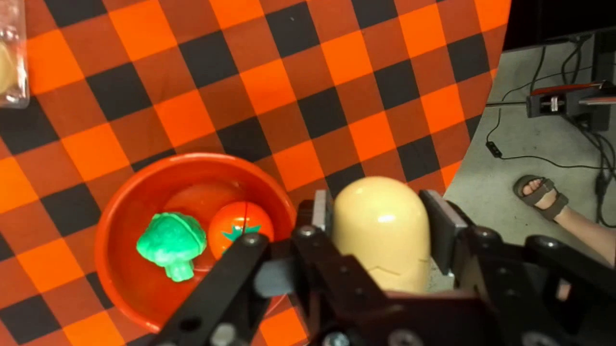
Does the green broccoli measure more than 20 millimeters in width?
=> yes
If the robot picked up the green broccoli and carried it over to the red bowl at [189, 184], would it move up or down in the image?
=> up
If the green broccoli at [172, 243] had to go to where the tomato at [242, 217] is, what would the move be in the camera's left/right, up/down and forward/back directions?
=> right by 56 millimeters, up by 19 millimeters, forward by 14 millimeters
